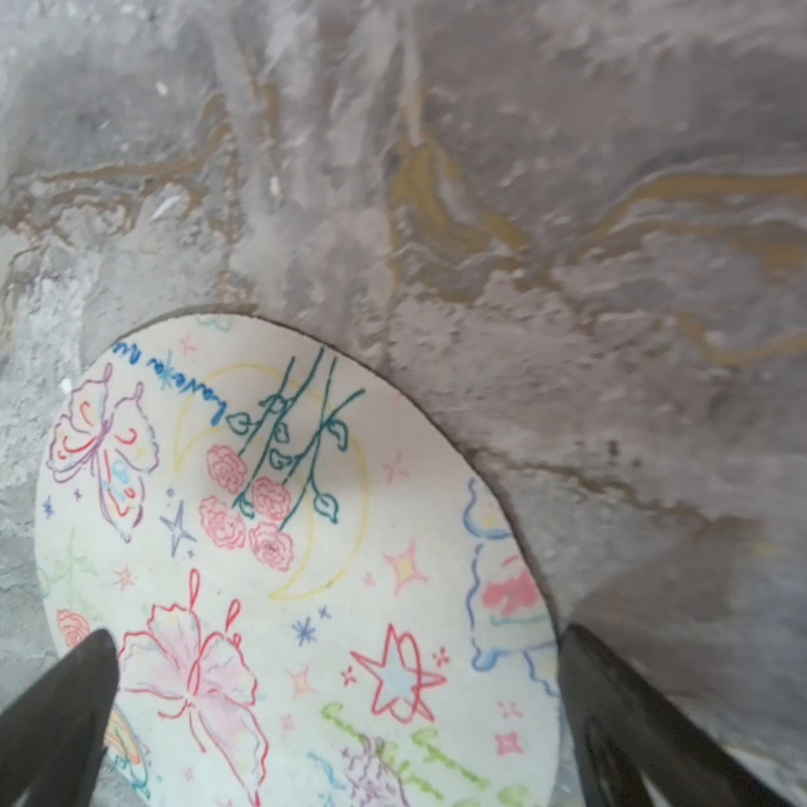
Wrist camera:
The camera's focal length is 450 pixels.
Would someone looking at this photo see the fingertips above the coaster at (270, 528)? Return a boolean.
False
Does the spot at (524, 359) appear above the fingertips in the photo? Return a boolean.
True
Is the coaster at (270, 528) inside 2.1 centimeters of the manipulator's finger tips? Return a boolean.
False
